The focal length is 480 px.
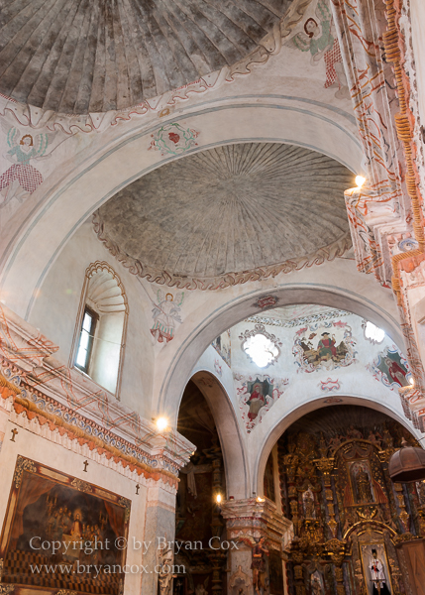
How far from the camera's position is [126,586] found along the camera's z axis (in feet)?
26.0

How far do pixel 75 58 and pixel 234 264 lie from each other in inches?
231

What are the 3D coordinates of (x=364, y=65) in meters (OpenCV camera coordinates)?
(1.19, -1.81, 3.73)

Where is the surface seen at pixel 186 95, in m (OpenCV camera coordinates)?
(-0.37, -2.88, 6.82)

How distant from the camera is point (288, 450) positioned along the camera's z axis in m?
19.2

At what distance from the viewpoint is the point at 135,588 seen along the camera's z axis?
8.15 meters

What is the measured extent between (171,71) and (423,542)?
845 cm

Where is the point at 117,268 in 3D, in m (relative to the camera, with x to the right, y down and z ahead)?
(-2.05, -0.63, 10.27)

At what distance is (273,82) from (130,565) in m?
8.03

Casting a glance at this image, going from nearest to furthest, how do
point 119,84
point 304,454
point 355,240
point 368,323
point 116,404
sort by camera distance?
point 355,240
point 119,84
point 116,404
point 368,323
point 304,454

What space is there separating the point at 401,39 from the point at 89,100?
5.13 metres

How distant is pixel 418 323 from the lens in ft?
13.4

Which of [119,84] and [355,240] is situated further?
[119,84]

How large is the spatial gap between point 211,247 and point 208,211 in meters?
1.00

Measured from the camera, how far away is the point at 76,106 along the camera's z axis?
22.6 ft

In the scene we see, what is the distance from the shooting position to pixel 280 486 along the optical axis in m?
18.5

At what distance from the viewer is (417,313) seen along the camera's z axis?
163 inches

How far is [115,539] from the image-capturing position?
26.0 ft

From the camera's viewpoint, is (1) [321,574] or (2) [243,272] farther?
(1) [321,574]

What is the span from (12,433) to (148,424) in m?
3.64

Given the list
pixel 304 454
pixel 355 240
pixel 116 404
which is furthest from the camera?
pixel 304 454

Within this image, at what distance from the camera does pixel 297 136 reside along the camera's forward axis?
689 centimetres

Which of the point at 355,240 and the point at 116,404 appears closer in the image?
the point at 355,240
